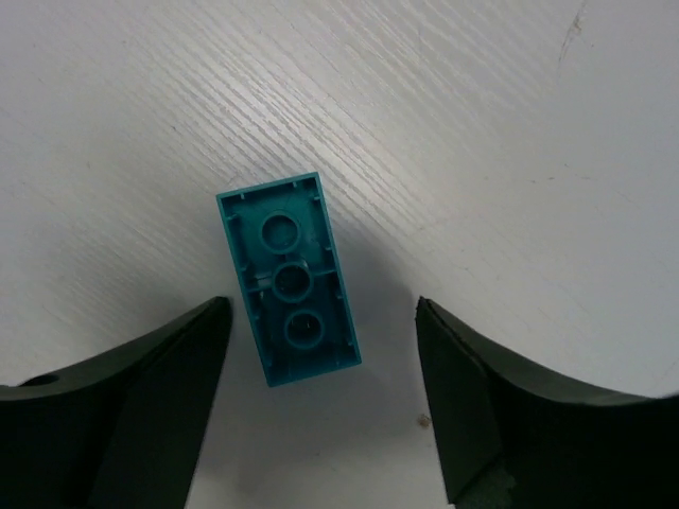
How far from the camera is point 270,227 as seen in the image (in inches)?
5.03

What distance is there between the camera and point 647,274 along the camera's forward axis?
170 mm

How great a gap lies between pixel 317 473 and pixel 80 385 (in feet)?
0.393

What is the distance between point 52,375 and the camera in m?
0.080

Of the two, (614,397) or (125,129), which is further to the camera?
(125,129)

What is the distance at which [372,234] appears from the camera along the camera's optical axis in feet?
0.503

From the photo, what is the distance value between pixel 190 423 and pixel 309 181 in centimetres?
7.7

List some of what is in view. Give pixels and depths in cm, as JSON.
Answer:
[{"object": "cyan brick", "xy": [289, 278], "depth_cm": 13.2}]

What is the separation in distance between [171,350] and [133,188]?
0.226 ft

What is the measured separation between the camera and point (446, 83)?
14.8 centimetres

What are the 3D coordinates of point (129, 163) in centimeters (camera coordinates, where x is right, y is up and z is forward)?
(-7.1, 3.3, 13.9)

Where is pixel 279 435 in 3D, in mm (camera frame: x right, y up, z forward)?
(-24, -68, 161)

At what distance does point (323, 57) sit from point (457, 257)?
87mm

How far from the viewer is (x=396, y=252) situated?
0.155m

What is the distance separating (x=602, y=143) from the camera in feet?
0.520

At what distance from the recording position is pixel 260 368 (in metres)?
0.156

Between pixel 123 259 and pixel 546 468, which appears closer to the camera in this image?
pixel 546 468

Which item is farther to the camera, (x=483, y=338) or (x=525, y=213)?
(x=525, y=213)
